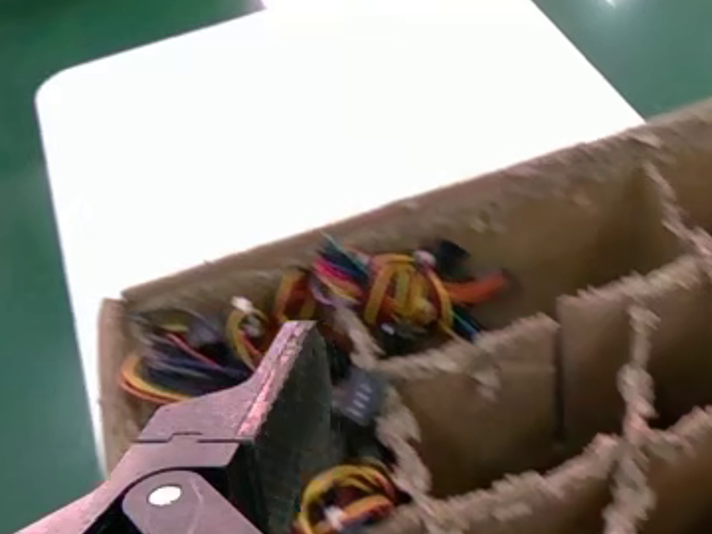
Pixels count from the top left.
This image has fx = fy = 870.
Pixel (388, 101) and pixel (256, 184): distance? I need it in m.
0.181
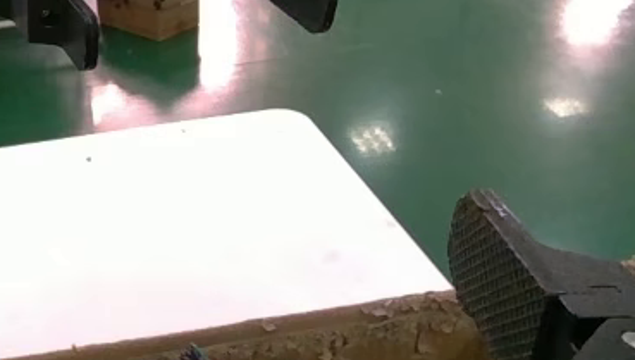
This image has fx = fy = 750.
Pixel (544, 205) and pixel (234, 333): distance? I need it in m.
1.957
